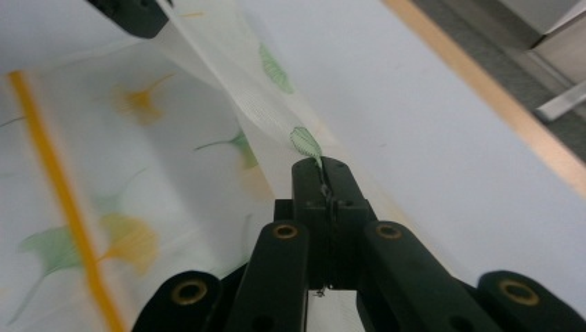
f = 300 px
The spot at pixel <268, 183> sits 24 centimeters from the camera.
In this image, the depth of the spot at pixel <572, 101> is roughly 127 centimeters.
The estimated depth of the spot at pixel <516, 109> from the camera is 33 centimeters.
